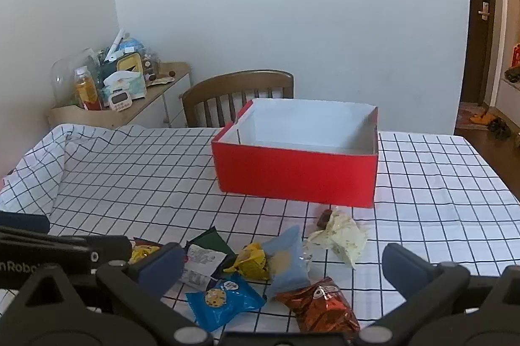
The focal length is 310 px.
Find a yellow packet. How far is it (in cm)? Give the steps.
Pixel: (250, 262)
Opposite edges: (246, 246), (246, 277)
Apparent span = 277 − 246 = 31 px
Actual span ≈ 4.1 cm
Depth = focal length × actual span / apparent span = 310 × 4.1 / 31 = 41.0 cm
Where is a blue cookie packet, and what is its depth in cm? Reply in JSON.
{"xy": [231, 297], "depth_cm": 34.7}
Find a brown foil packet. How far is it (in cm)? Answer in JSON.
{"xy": [320, 306], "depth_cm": 31.5}
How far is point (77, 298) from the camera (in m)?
0.061
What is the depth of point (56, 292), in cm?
6.5
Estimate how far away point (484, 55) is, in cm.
256.2
